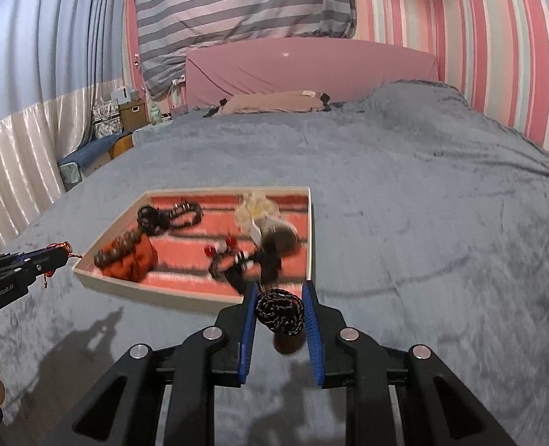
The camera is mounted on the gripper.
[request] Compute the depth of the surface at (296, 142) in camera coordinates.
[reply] 75.3 centimeters
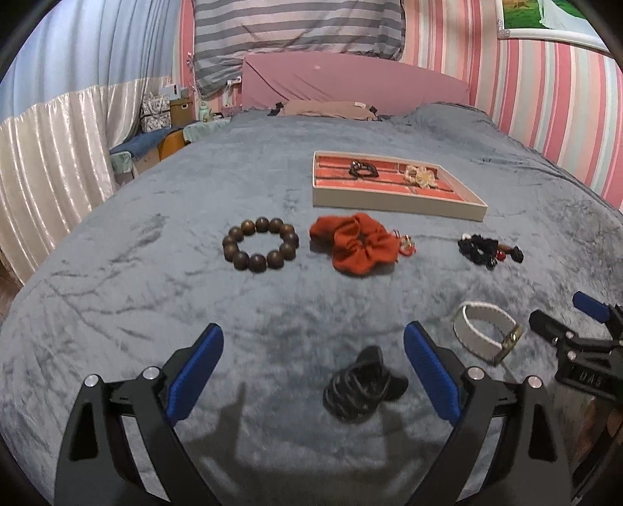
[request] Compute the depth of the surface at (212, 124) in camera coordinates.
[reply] 156.3 centimeters
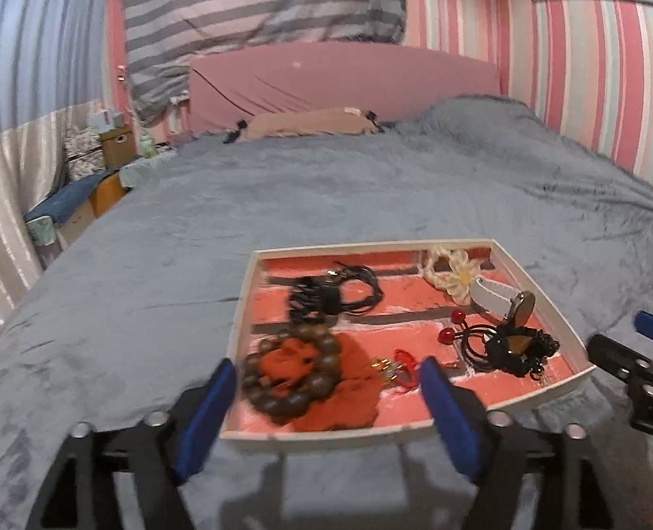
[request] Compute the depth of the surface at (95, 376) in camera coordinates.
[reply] 22.3 centimeters
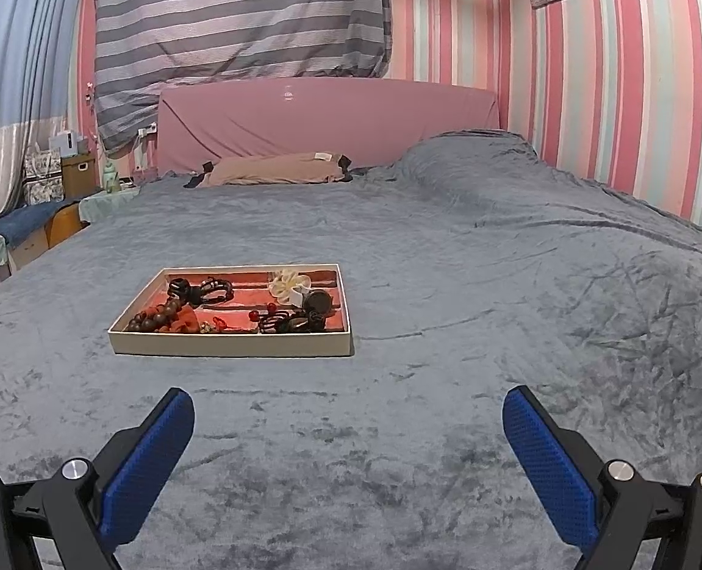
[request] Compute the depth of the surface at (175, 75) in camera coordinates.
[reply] 177.1 centimeters
